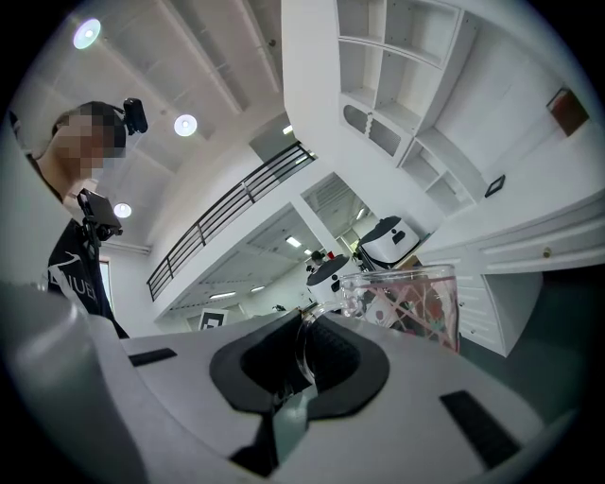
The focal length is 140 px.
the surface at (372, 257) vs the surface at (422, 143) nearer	the surface at (422, 143)
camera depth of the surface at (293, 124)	2.35 m
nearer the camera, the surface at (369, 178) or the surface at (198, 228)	the surface at (369, 178)
